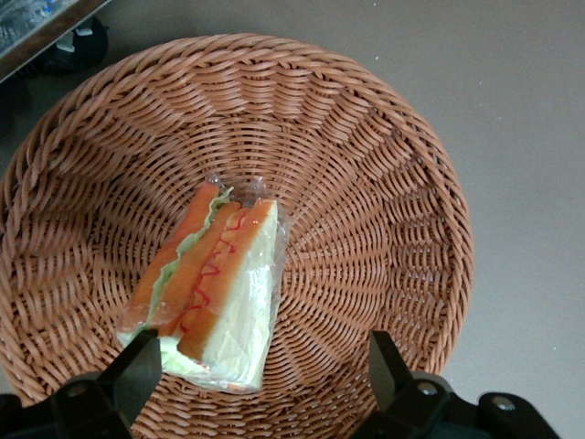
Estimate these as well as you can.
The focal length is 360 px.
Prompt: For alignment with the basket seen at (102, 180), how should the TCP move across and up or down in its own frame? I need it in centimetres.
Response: left by 11.0 cm, then up by 6.9 cm

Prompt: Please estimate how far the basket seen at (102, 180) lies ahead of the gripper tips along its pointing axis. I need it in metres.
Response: 0.074 m

